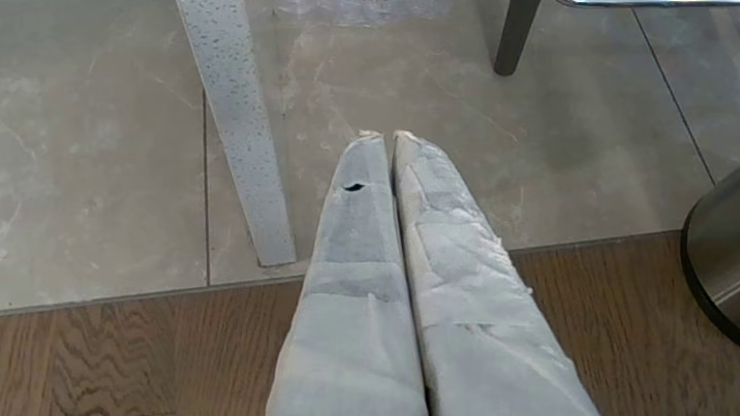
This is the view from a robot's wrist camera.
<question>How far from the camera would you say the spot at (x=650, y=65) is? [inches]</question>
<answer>Its depth is about 36.2 in.</answer>
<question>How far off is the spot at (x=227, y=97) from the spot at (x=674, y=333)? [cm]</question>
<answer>That's roughly 53.9 cm.</answer>
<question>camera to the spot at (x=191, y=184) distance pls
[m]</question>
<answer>Depth: 0.810 m.</answer>
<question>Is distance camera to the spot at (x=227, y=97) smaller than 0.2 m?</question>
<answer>no</answer>
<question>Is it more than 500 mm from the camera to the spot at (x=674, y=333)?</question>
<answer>yes</answer>
